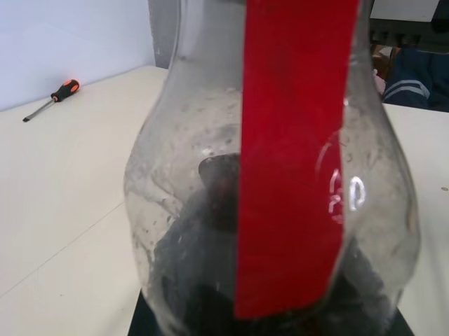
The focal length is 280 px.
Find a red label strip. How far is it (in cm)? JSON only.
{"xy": [295, 153], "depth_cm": 7.0}
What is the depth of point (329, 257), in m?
0.062
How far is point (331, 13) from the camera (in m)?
0.066
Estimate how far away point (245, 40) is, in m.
0.070
